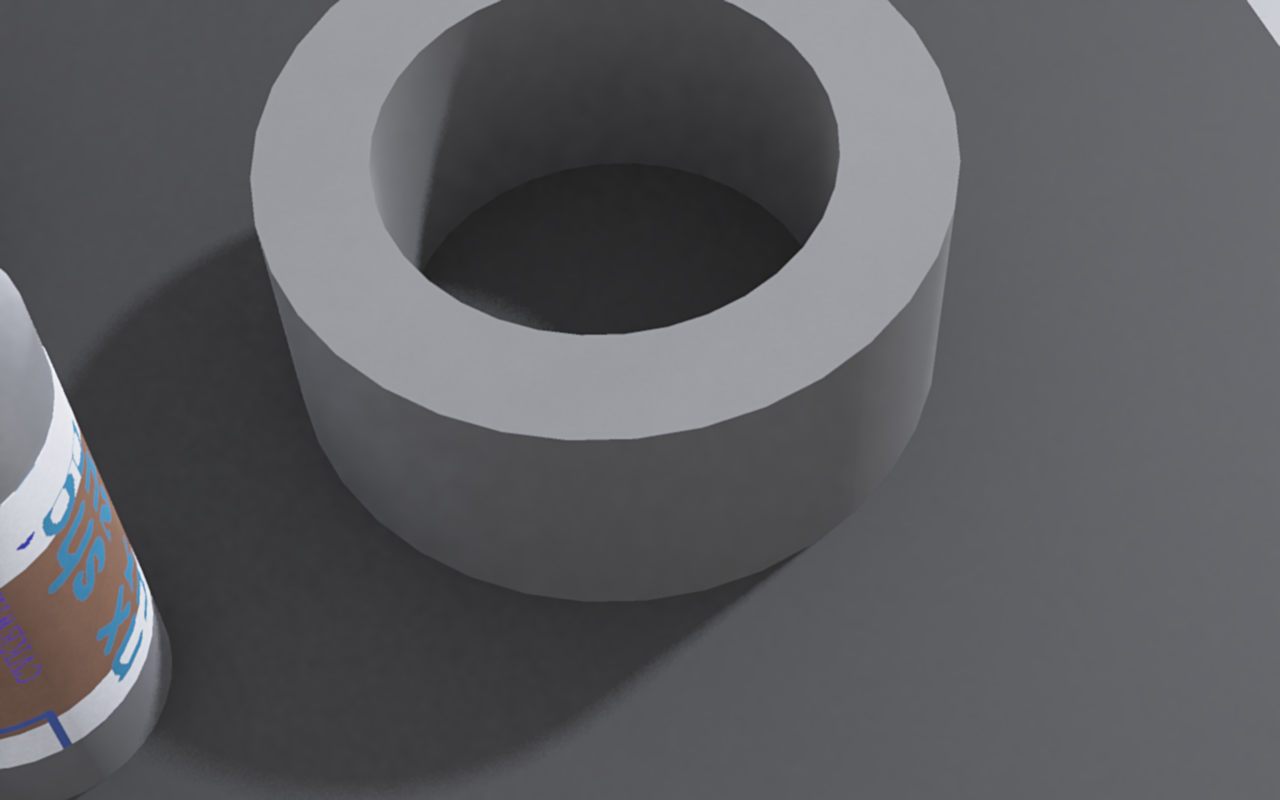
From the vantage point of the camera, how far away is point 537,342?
33.0 cm

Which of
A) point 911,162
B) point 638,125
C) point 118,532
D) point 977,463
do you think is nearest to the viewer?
point 118,532

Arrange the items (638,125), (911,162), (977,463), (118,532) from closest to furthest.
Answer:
(118,532)
(911,162)
(977,463)
(638,125)

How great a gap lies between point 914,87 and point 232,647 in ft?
0.474

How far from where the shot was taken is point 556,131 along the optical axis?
0.403m

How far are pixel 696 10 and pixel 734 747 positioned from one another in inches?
4.96

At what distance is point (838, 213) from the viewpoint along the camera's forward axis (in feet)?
1.124

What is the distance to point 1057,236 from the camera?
40.0 centimetres

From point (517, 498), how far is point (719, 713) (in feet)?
0.158

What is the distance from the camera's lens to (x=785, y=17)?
367 millimetres

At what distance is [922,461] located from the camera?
37.3 cm

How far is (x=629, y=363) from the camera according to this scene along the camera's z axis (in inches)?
12.89

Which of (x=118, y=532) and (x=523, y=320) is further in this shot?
(x=523, y=320)

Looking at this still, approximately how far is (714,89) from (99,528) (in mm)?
140

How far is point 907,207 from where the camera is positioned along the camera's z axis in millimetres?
343

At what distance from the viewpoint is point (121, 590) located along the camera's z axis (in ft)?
1.065

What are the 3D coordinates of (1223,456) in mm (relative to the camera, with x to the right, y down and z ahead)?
(99, 10, 371)

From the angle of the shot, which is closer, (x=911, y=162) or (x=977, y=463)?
(x=911, y=162)

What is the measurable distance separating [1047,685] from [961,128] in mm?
118

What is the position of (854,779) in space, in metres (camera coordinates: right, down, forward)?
(0.033, 0.059, 0.340)

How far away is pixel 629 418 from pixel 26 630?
0.091 m

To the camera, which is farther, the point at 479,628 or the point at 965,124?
the point at 965,124

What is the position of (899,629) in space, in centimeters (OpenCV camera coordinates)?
(4.2, 3.7, 35.4)
